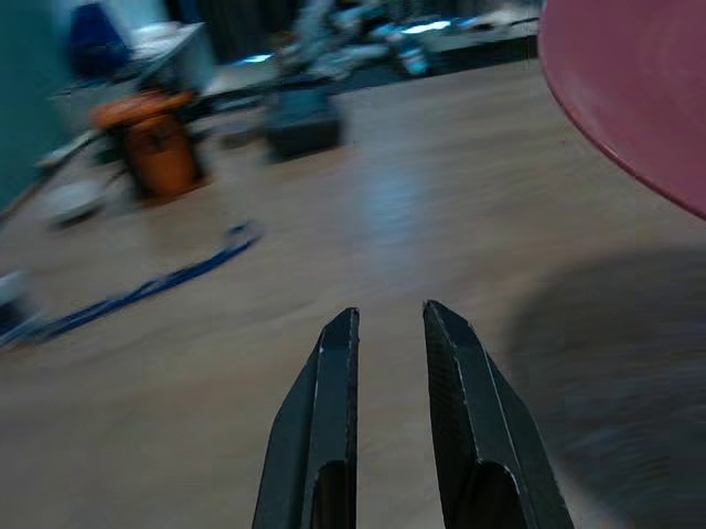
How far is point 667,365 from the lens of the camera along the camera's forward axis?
215 mm

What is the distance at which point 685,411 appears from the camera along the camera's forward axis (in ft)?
0.643

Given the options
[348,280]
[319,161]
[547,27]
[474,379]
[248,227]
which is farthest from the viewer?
[319,161]

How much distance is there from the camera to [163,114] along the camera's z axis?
41.5cm

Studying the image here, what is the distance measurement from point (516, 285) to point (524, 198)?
10.6 centimetres

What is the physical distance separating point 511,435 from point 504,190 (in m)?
0.325

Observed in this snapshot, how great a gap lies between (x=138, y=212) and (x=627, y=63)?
41.7 cm

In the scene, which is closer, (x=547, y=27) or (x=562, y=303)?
(x=547, y=27)

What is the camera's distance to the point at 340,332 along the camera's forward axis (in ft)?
0.304

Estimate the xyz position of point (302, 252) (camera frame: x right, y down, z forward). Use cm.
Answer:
(-4.1, -0.7, 34.0)

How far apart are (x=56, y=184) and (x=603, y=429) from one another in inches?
23.58

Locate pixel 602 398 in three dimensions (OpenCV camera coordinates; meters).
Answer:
(0.112, 0.062, 0.206)

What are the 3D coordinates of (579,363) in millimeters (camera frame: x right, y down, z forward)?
(109, 49, 223)

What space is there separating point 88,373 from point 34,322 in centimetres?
8.4

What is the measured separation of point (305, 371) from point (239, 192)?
38.2cm

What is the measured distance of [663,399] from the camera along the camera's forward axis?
0.201m

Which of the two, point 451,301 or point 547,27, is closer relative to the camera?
point 547,27

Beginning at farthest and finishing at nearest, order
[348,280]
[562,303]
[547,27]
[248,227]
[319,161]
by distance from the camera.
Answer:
[319,161]
[248,227]
[348,280]
[562,303]
[547,27]

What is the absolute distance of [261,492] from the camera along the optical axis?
6.4 centimetres

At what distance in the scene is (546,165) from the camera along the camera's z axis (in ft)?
1.276

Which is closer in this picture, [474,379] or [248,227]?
[474,379]

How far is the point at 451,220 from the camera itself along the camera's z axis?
343mm

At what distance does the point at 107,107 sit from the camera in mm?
425
